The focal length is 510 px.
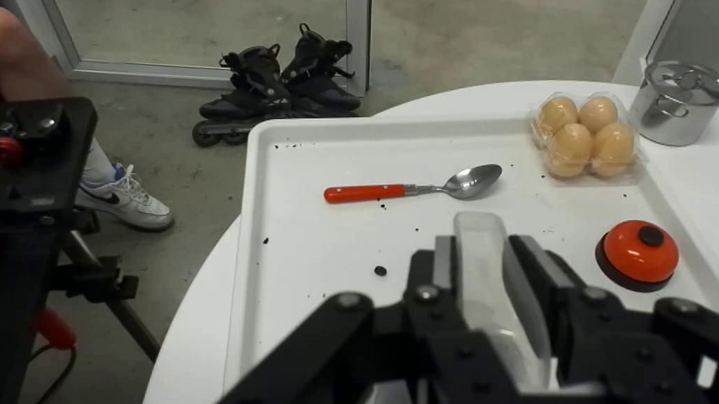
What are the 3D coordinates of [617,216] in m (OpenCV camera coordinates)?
(0.275, 0.016, 0.535)

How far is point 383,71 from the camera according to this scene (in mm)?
2030

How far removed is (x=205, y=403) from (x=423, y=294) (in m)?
0.347

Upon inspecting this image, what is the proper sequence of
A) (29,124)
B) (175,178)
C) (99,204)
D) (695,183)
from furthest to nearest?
1. (175,178)
2. (99,204)
3. (695,183)
4. (29,124)

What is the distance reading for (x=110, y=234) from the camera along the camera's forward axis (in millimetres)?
1575

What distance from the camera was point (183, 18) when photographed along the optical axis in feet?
7.222

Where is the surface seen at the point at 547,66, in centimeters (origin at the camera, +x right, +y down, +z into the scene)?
(76.7, -55.1, 207.4)

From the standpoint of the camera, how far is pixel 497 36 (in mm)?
2187

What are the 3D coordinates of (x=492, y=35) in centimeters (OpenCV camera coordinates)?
(57.0, -71.1, 218.6)

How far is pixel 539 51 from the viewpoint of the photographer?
213.0 cm

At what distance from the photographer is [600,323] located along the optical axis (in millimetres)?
115

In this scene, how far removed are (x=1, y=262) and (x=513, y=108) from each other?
0.572 meters

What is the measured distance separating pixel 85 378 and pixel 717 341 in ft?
4.598

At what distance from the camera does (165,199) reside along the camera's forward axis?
1671mm

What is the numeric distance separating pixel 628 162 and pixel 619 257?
0.132m

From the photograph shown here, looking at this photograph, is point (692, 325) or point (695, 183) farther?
point (695, 183)

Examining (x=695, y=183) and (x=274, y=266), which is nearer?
(x=274, y=266)

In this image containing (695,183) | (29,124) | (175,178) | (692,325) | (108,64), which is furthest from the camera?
(108,64)

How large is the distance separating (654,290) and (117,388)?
1184 mm

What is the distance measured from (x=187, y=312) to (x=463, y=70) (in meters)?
1.795

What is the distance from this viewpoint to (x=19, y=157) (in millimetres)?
443

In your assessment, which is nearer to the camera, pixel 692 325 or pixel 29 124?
pixel 692 325

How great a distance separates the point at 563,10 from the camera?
7.486 feet
